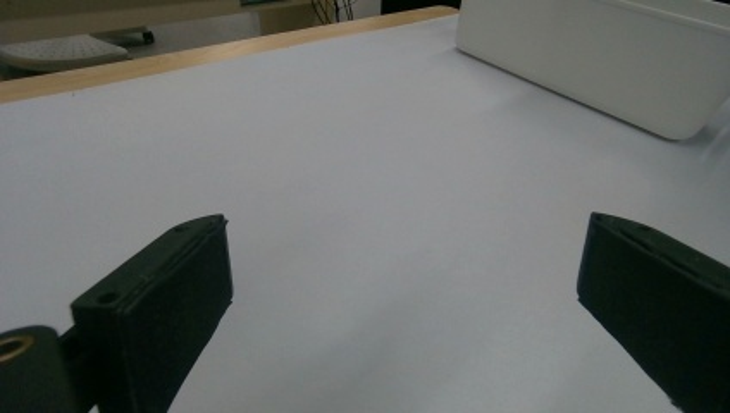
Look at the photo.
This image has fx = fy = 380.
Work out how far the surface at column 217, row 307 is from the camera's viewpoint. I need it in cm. 8 cm, roughly.
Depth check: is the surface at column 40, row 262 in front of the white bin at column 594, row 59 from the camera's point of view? Yes.
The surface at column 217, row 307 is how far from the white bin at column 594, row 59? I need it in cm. It comes to 39 cm.
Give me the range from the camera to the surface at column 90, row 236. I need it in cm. Depth: 20 cm.
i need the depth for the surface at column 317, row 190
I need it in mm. 247 mm, roughly.
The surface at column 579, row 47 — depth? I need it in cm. The camera is 35 cm from the surface at column 579, row 47.
